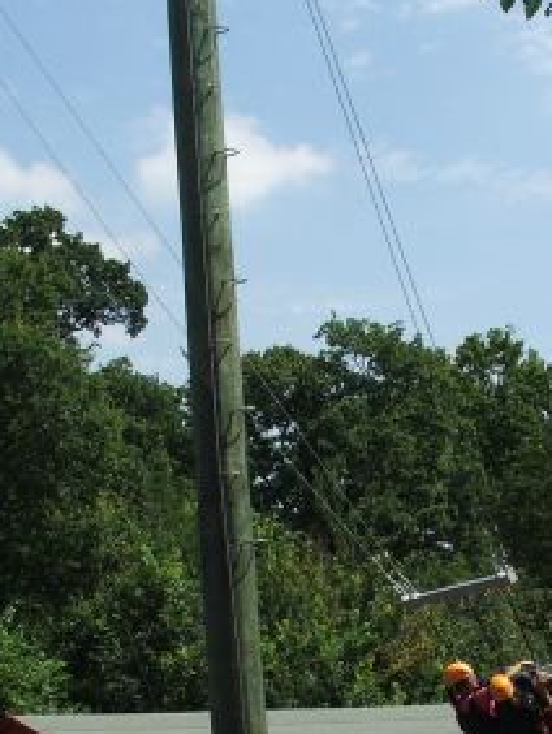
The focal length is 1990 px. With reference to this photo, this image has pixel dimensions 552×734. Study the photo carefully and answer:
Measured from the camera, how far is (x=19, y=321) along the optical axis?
46.0m

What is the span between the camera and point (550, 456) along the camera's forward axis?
5271 cm

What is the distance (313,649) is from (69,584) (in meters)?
8.73

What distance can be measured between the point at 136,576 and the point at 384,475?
885 inches

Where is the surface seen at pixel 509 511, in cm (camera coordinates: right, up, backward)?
(633, -392, -5397)

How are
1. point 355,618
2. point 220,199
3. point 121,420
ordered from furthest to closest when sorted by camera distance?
point 121,420
point 355,618
point 220,199

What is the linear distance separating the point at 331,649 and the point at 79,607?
20.0ft

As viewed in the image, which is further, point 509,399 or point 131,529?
point 509,399

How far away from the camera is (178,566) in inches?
1523

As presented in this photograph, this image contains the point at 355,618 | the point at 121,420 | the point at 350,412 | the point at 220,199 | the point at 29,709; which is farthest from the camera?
the point at 350,412

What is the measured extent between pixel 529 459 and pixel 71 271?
1415cm

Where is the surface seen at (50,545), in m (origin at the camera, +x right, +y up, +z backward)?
(-4.92, -3.89, -43.31)

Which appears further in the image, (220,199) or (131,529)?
(131,529)

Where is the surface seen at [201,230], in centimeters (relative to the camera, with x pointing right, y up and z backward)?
(-44, 81, -1188)

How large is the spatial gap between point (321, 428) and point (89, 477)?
1779 cm

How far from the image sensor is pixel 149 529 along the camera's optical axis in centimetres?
4648

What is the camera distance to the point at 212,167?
1198cm

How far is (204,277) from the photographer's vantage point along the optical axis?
11.9 m

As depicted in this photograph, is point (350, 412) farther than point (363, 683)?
Yes

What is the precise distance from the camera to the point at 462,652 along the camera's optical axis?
38841 millimetres

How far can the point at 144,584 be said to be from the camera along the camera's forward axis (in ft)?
127

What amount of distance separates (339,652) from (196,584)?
3249 millimetres

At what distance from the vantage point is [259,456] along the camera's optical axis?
6303cm
